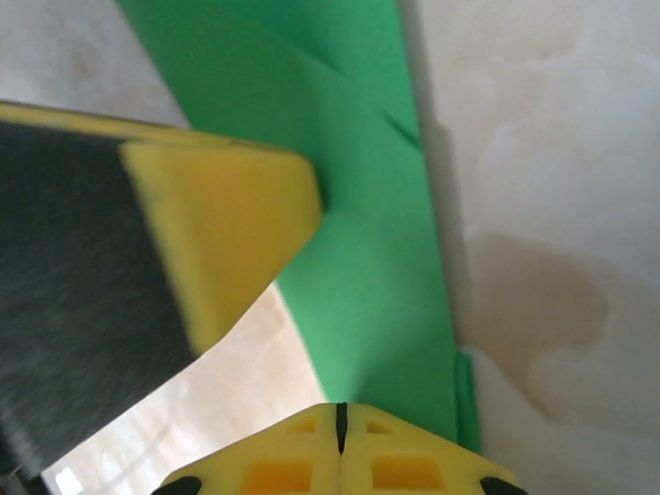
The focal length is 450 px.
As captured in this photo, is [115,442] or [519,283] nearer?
[519,283]

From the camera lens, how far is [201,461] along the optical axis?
0.069 m

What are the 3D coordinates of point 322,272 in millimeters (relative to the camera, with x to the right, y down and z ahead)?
(-2, 6, 101)

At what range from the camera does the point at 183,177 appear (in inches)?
2.61

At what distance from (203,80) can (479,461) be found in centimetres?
10.4

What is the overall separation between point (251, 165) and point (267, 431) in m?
0.047

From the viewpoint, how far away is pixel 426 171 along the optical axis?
0.082 metres

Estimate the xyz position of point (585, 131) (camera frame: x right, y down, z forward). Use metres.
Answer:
(0.038, -0.017, 0.066)

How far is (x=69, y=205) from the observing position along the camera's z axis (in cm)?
6.1

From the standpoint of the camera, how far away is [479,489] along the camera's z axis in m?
0.059

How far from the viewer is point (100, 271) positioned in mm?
65

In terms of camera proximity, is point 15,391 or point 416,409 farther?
point 416,409

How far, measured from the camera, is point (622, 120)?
0.063 m

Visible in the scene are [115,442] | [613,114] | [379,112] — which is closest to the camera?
[613,114]

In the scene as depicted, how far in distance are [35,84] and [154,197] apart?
0.153m

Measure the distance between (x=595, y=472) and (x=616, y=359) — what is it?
22 millimetres

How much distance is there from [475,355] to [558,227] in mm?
29

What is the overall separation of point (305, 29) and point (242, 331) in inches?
3.11

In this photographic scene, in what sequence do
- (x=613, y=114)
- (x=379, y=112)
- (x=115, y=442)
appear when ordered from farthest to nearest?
(x=115, y=442) > (x=379, y=112) > (x=613, y=114)

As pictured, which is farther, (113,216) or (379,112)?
(379,112)

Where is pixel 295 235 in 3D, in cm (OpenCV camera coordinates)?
(-0.7, -0.2, 8.6)

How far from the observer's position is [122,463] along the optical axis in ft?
0.650

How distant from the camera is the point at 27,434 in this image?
69mm
